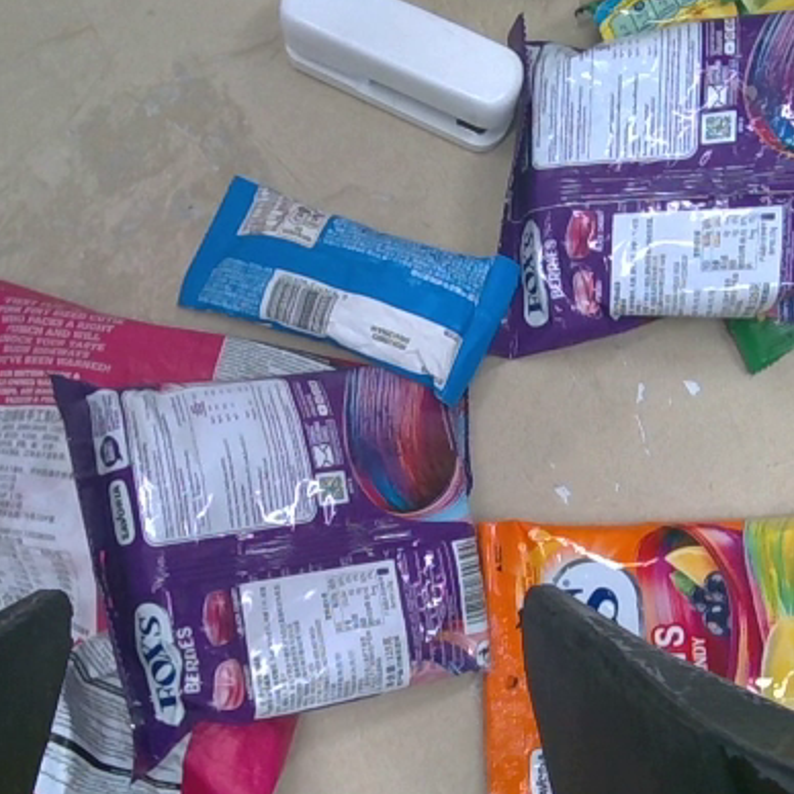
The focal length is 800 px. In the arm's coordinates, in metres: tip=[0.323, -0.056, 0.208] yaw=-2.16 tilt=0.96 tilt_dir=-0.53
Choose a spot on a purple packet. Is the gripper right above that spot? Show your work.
Purple packet: pixel (275, 555)
Where the gripper would land: (343, 589)
Error right in the image ~ -0.024 m
Error up in the image ~ 0.013 m
Image right, in the arm's axes = (cos(yaw), sin(yaw)) = (cos(-2.16), sin(-2.16)) = (-0.556, -0.831)
Image up, in the arm's axes = (-sin(yaw), cos(yaw)) = (0.831, -0.556)
Move = error right * image right + error up * image up = -0.024 * (-0.556, -0.831) + 0.013 * (0.831, -0.556) = (0.024, 0.013) m
Target = tip + move = (0.323, -0.056) + (0.024, 0.013) = (0.347, -0.043) m
Distance to move = sqrt(0.024**2 + 0.013**2) = 0.027 m
Lined up (within 0.02 m)? 0.027 >= 0.02, so no
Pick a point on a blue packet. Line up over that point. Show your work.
Blue packet: pixel (348, 291)
Where the gripper would land: (343, 589)
Error right in the image ~ 0.001 m
Error up in the image ~ 0.117 m
Image right, in the arm's axes = (cos(yaw), sin(yaw)) = (cos(-2.16), sin(-2.16)) = (-0.556, -0.831)
Image up, in the arm's axes = (-sin(yaw), cos(yaw)) = (0.831, -0.556)
Move = error right * image right + error up * image up = 0.001 * (-0.556, -0.831) + 0.117 * (0.831, -0.556) = (0.097, -0.066) m
Target = tip + move = (0.323, -0.056) + (0.097, -0.066) = (0.420, -0.122) m
Distance to move = sqrt(0.097**2 + (-0.066)**2) = 0.117 m
Lined up before moving (within 0.02 m)? 0.117 >= 0.02, so no
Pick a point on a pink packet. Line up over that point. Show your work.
Pink packet: pixel (3, 506)
Where the gripper would land: (343, 589)
Error right in the image ~ -0.133 m
Error up in the image ~ 0.031 m
Image right, in the arm's axes = (cos(yaw), sin(yaw)) = (cos(-2.16), sin(-2.16)) = (-0.556, -0.831)
Image up, in the arm's axes = (-sin(yaw), cos(yaw)) = (0.831, -0.556)
Move = error right * image right + error up * image up = -0.133 * (-0.556, -0.831) + 0.031 * (0.831, -0.556) = (0.100, 0.093) m
Target = tip + move = (0.323, -0.056) + (0.100, 0.093) = (0.423, 0.037) m
Distance to move = sqrt(0.100**2 + 0.093**2) = 0.137 m
Lined up before moving (within 0.02 m)? 0.137 >= 0.02, so no
